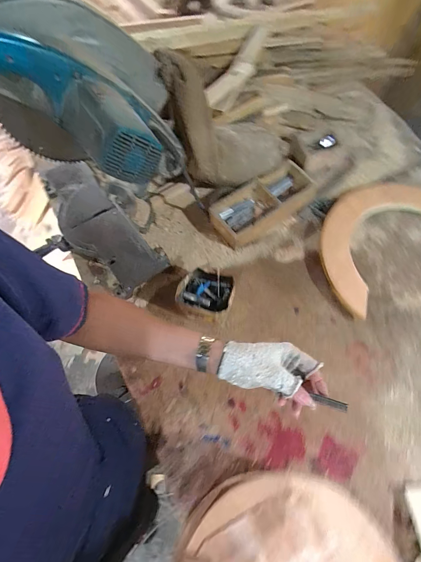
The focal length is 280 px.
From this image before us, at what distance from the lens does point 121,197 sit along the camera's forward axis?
80.0cm

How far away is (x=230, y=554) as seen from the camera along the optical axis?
14.46 inches

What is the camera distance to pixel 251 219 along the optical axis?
2.472 ft

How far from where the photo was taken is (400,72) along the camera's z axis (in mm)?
965

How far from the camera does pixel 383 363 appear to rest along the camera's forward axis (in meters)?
0.592

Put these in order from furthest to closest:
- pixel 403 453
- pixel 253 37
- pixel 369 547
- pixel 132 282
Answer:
pixel 253 37 > pixel 132 282 > pixel 403 453 > pixel 369 547

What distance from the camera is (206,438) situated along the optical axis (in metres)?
0.577

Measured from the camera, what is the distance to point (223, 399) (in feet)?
1.993

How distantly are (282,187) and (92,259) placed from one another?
1.791 ft

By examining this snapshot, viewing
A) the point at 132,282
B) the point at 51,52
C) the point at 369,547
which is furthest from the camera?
the point at 132,282

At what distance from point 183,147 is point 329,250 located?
44.2cm

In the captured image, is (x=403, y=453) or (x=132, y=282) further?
(x=132, y=282)

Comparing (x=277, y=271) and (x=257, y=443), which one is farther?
(x=277, y=271)

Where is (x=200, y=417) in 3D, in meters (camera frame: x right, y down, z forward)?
(-0.017, 0.301, 0.601)

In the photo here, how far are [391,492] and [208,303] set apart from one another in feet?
1.771

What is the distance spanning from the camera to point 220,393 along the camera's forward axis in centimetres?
61.3

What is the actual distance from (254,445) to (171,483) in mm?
179

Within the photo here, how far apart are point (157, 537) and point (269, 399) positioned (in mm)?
925

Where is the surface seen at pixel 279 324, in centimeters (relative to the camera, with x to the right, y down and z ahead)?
(17.1, 11.0, 66.2)

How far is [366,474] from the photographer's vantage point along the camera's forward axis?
503mm

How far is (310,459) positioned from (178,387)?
32.1cm

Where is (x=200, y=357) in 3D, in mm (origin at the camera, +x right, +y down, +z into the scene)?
(-11, 108, 390)

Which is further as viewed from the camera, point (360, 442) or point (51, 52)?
point (360, 442)
